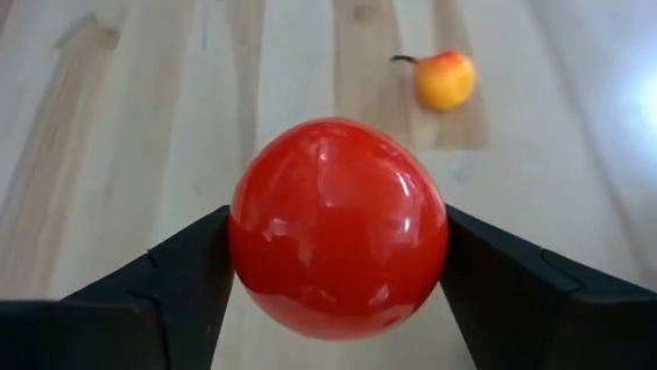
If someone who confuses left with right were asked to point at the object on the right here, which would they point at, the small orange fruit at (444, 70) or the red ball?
the red ball
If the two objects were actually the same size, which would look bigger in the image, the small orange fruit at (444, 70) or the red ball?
the red ball
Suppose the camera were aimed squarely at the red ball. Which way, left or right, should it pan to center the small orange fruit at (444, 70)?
right
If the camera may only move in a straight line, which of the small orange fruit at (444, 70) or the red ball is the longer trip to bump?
the small orange fruit
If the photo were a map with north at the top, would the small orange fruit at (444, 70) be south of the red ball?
no
